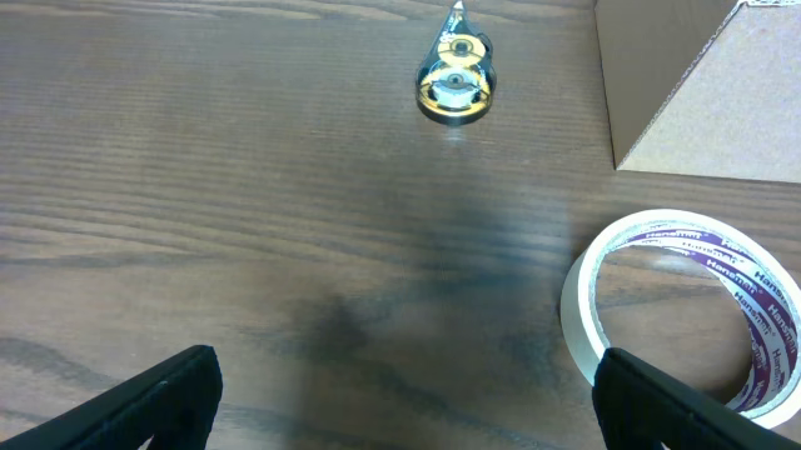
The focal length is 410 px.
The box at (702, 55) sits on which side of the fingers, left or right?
right
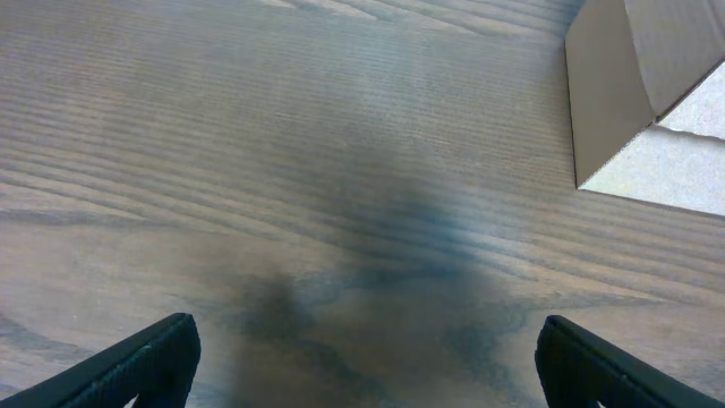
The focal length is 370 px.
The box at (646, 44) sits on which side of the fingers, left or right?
right
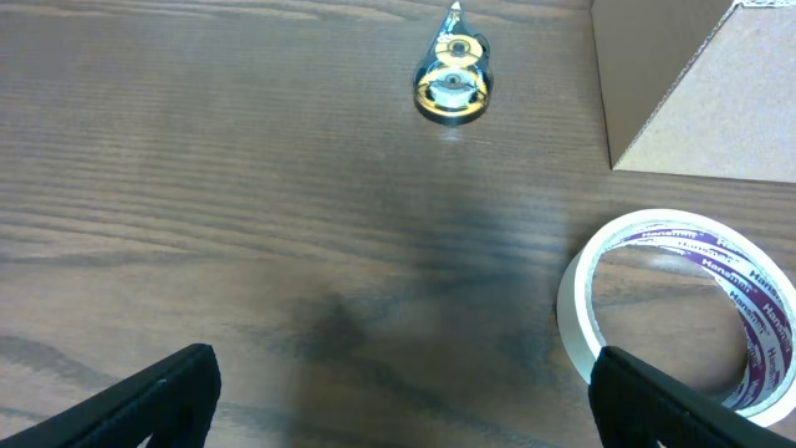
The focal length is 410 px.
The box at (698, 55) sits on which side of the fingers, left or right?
right
